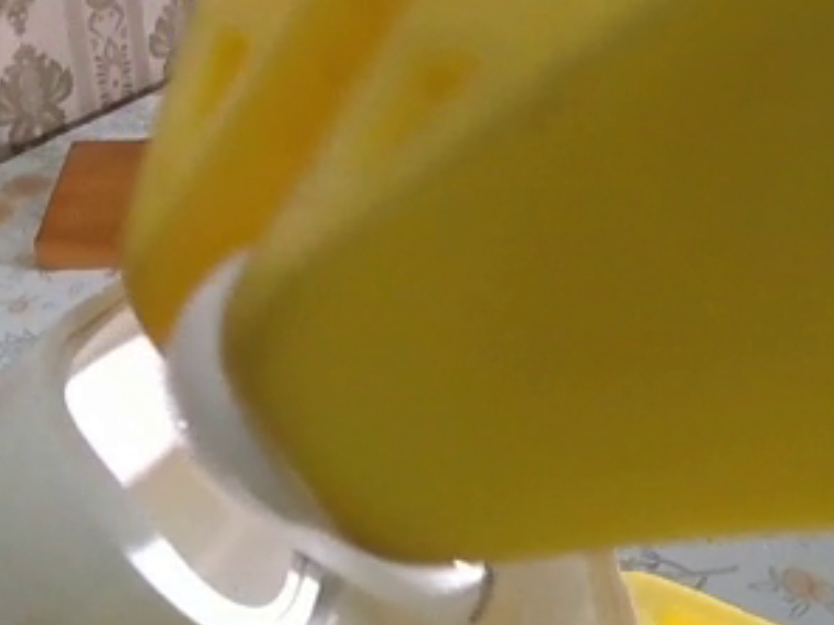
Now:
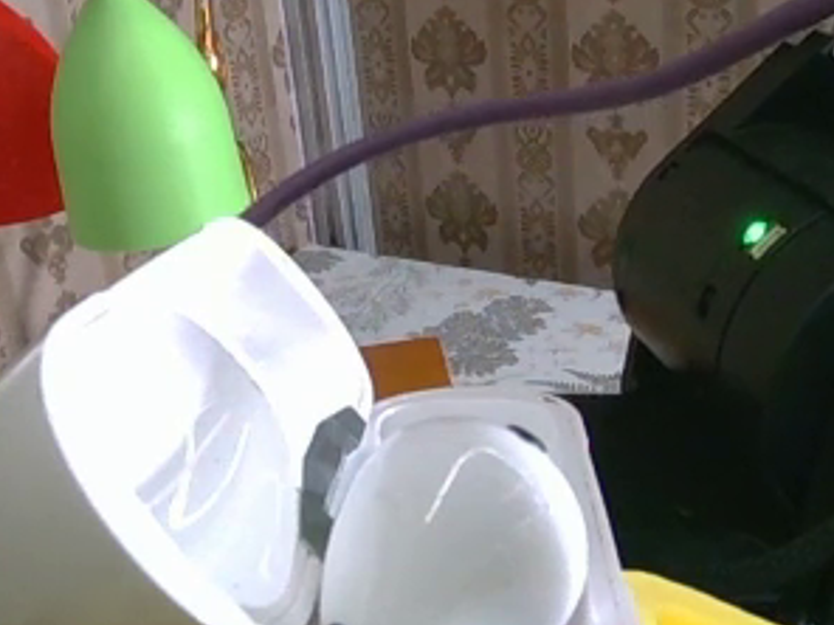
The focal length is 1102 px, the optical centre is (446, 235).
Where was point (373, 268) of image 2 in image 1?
hidden
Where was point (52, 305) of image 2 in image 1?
[9, 57]
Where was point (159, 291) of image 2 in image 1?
moved
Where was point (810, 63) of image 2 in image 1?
moved
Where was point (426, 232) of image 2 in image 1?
hidden
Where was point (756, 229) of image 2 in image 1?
out of view
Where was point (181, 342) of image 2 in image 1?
moved
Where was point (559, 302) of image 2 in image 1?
hidden
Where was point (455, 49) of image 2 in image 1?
out of view
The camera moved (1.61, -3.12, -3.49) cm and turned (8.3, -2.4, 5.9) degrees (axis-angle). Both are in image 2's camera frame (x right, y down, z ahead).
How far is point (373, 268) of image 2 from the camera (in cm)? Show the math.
Match in image 1: hidden, so can't triangulate
Estimated depth ~ 88.4 cm
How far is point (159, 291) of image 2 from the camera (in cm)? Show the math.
Match in image 1: it moved, so can't triangulate
Estimated depth ~ 7.5 cm
